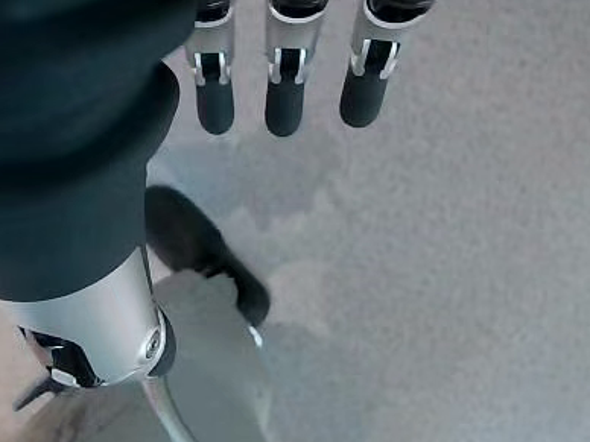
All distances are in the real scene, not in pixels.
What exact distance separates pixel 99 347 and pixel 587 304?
55.3cm

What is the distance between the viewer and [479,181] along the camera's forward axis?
532 mm

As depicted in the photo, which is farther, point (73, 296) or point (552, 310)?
point (552, 310)

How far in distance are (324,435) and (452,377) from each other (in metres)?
0.151

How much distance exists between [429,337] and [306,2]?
18.06 inches

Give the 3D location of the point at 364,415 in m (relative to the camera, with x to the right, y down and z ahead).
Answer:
(0.074, 0.213, 0.539)

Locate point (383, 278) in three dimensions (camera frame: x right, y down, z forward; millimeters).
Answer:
(94, 62, 532)

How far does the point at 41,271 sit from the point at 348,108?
142 millimetres

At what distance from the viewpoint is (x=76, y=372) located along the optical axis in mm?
131

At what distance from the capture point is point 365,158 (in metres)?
0.526

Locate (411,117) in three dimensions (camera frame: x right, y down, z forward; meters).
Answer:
(0.120, -0.108, 0.525)

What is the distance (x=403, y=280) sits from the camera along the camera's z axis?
0.533 meters

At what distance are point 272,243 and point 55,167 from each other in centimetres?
45.5

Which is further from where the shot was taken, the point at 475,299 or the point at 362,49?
the point at 475,299

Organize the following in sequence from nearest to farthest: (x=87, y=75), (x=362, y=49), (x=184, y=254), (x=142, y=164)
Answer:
(x=87, y=75), (x=142, y=164), (x=362, y=49), (x=184, y=254)

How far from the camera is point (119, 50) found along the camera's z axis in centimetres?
6.1

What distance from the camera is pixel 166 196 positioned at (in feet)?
1.705

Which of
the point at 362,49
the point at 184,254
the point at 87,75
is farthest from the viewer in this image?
the point at 184,254

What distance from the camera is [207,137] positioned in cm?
52.0

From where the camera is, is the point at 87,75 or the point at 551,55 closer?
the point at 87,75

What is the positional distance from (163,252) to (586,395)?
0.474 metres

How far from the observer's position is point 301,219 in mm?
526

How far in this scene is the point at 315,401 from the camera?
535 mm
